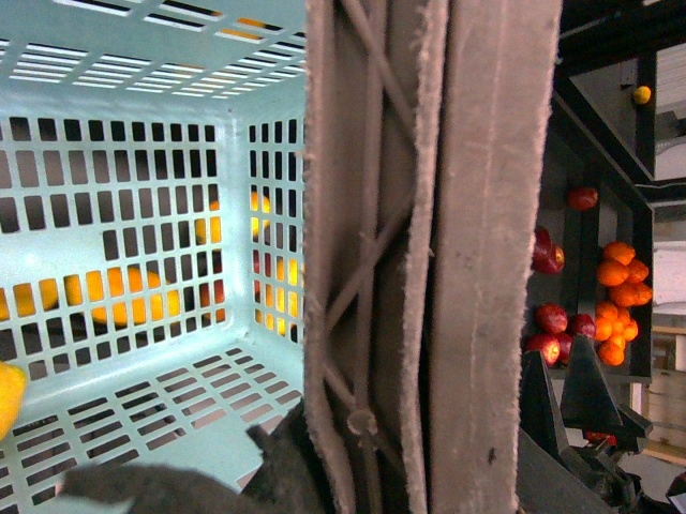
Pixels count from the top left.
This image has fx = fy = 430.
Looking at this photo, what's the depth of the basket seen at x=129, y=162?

Roughly 11.6 in from the viewpoint.

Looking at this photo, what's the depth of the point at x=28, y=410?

Roughly 10.9 in from the viewpoint.

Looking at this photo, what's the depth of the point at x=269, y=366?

Roughly 13.5 in from the viewpoint.

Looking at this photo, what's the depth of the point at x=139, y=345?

Roughly 12.8 in from the viewpoint.

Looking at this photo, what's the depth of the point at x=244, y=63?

Roughly 9.2 in from the viewpoint.

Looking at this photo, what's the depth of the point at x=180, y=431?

Roughly 11.0 in from the viewpoint.

